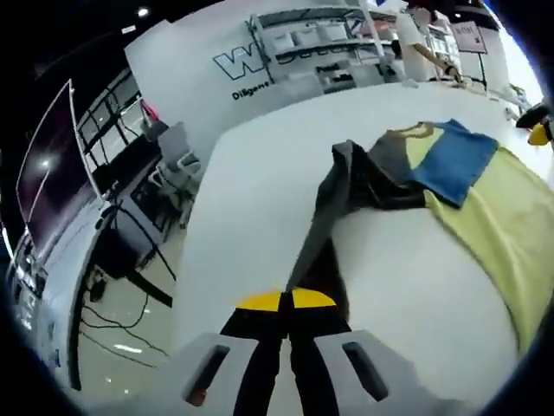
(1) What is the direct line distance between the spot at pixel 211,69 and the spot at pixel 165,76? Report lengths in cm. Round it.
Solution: 67 cm
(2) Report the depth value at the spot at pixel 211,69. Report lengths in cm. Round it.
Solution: 185 cm
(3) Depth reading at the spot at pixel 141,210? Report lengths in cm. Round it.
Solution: 142 cm
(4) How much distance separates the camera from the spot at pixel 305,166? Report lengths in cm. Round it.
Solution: 32 cm
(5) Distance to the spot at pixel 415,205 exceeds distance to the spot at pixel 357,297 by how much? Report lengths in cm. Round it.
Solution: 4 cm
